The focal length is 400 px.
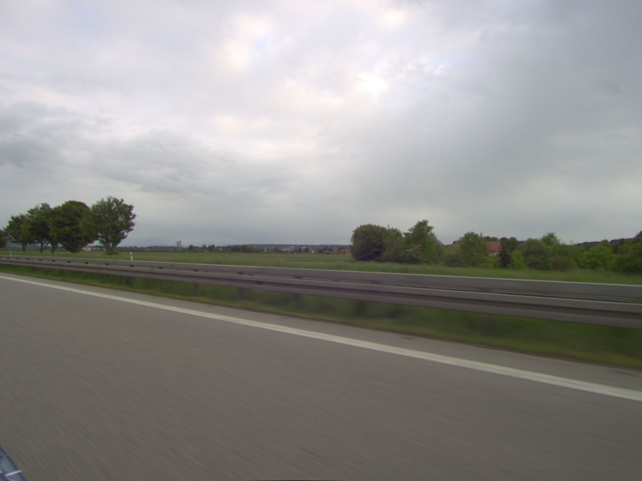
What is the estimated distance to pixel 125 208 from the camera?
213ft

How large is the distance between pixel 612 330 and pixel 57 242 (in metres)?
90.9

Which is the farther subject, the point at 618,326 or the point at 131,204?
the point at 131,204

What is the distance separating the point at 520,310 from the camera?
19.4 ft

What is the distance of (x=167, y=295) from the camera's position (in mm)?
11125

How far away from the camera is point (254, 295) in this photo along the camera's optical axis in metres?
10.7

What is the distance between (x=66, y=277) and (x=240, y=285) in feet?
37.3

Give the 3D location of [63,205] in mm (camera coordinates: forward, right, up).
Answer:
(76836, -51242, 6846)

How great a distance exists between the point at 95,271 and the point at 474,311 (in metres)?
14.0

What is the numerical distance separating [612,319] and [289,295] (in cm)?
618

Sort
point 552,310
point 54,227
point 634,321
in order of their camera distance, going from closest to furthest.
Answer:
point 634,321 → point 552,310 → point 54,227

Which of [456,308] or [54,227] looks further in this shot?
[54,227]

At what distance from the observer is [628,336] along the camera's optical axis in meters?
6.00

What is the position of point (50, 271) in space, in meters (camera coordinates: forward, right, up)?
(19.01, -13.34, -1.47)

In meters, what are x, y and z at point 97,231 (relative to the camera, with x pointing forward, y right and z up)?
(61.71, -35.59, 1.37)

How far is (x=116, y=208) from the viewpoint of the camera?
209 ft

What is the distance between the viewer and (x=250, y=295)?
10.7 meters

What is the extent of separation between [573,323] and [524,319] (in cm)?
63

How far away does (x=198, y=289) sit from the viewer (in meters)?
11.4

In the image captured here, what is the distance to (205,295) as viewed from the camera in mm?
11244

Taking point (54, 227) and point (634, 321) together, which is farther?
point (54, 227)

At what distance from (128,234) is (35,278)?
49.8 meters

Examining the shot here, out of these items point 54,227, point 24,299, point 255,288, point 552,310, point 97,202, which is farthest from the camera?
point 54,227
